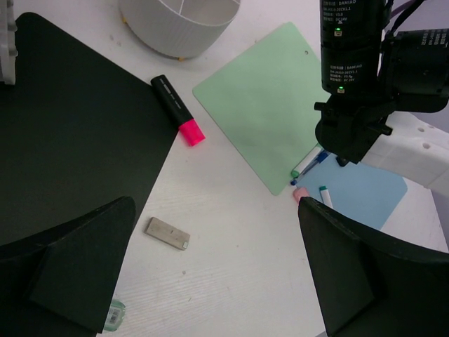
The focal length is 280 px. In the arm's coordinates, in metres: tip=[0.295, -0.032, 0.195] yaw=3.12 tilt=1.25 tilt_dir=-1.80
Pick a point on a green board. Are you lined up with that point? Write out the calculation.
Green board: pixel (261, 97)
Going straight down, the gripper lands at: (130, 232)
Error right in the picture ≈ 0.195 m
Error up in the picture ≈ 0.236 m
Picture right, in the arm's axes = (cos(yaw), sin(yaw)) = (cos(3.12), sin(3.12)) = (-1.000, 0.022)
Picture up, in the arm's axes = (-sin(yaw), cos(yaw)) = (-0.022, -1.000)
Move = error right × picture right + error up × picture up = 0.195 × (-1.000, 0.022) + 0.236 × (-0.022, -1.000) = (-0.200, -0.232) m
New position = tip + move = (0.295, -0.032) + (-0.200, -0.232) = (0.095, -0.264) m
Length of the move = √((-0.200)² + (-0.232)²) = 0.306 m
Lined up (within 0.02 m)? 0.306 ≥ 0.02, so no
